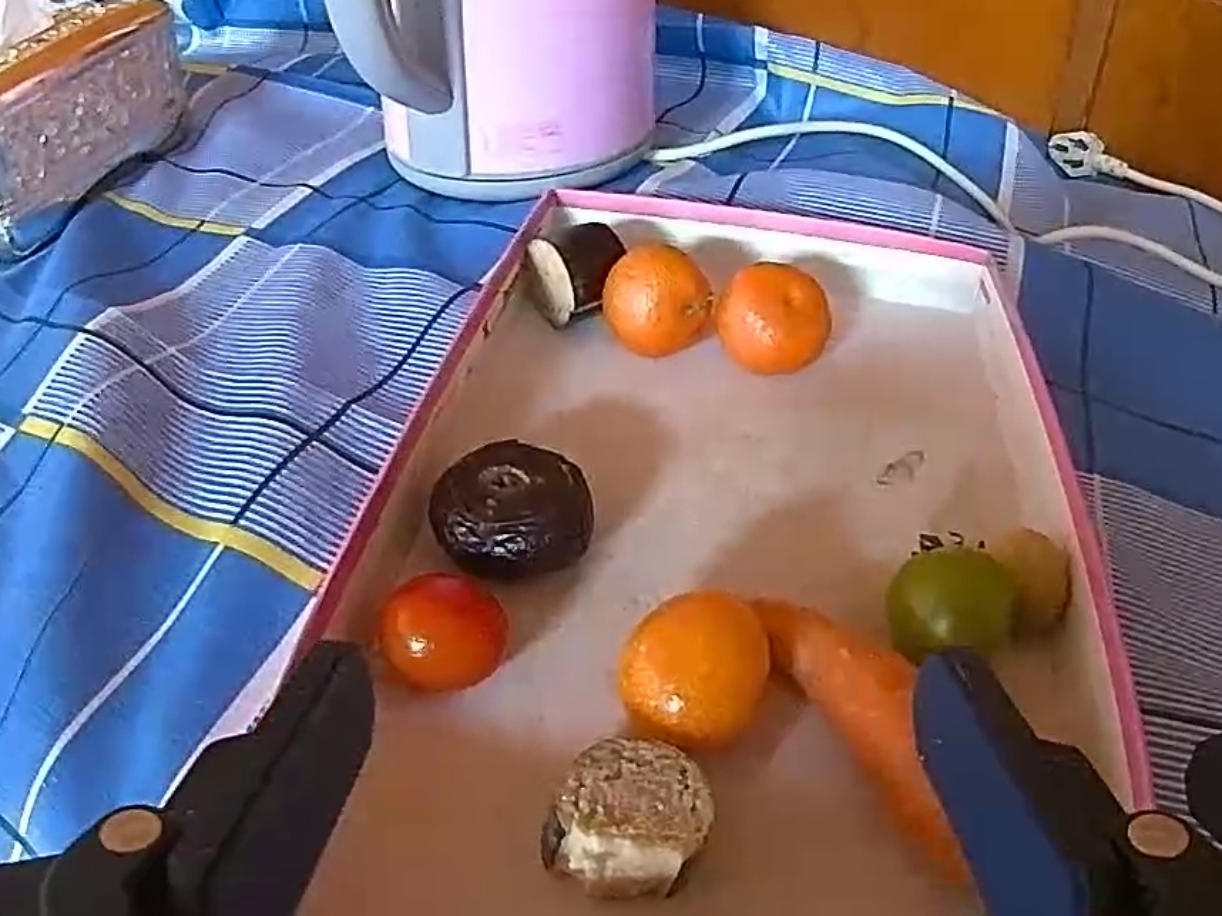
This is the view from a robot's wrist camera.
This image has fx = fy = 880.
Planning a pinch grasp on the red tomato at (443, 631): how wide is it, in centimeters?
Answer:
3.3 centimeters.
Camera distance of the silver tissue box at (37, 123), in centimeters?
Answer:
36.2 centimeters.
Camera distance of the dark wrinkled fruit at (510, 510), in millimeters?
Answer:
220 millimeters.
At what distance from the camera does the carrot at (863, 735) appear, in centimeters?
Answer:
18.2 centimeters.
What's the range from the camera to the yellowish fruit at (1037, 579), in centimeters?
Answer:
21.4 centimeters.
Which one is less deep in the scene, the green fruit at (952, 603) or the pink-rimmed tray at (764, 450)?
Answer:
The green fruit.
